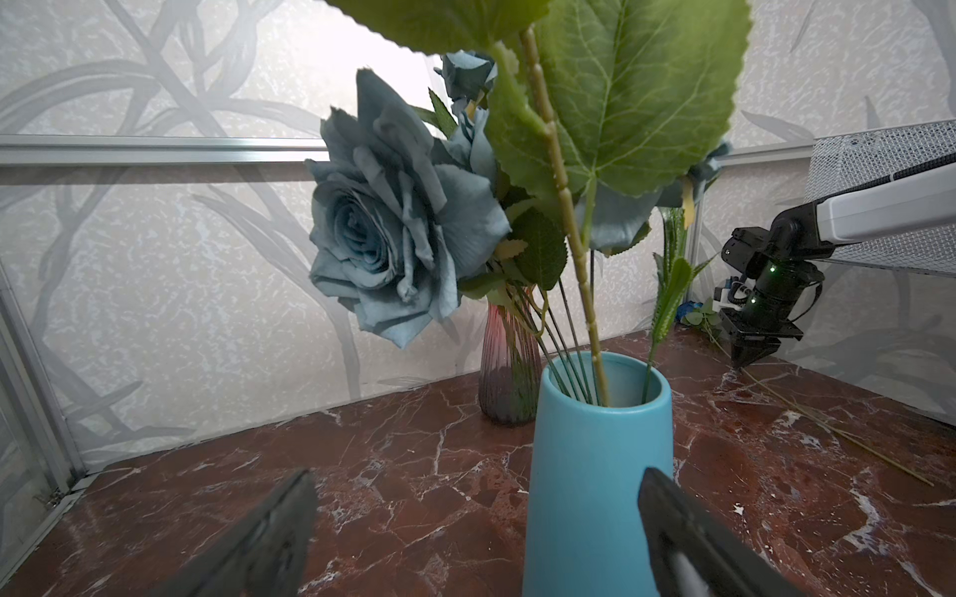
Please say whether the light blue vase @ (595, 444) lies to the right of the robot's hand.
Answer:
Yes
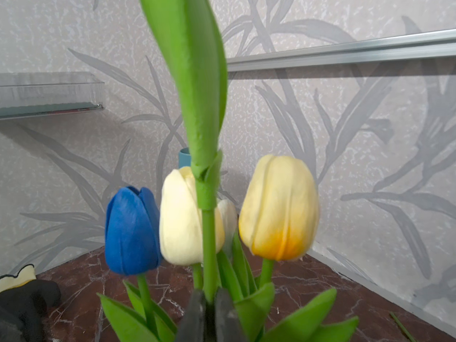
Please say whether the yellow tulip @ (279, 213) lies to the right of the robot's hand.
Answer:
Yes
